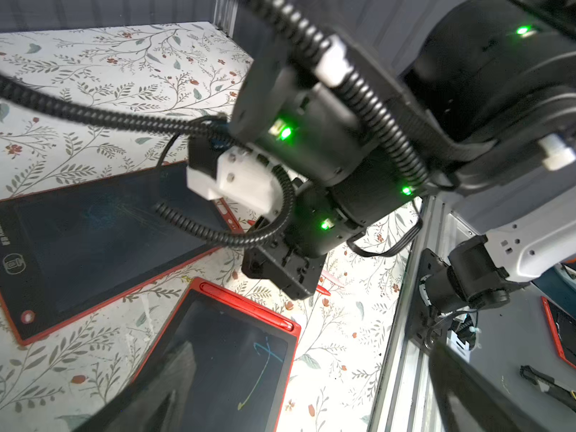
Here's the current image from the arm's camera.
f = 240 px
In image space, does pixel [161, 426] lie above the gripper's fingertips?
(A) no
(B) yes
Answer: (A) no
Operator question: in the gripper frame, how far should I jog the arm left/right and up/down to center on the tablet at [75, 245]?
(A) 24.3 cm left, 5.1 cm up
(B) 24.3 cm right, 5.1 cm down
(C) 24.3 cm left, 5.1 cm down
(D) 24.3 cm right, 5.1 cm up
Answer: (C) 24.3 cm left, 5.1 cm down
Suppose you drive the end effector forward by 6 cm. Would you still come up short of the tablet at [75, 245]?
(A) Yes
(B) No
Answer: (A) Yes
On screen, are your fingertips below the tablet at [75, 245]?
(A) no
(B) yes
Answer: (B) yes
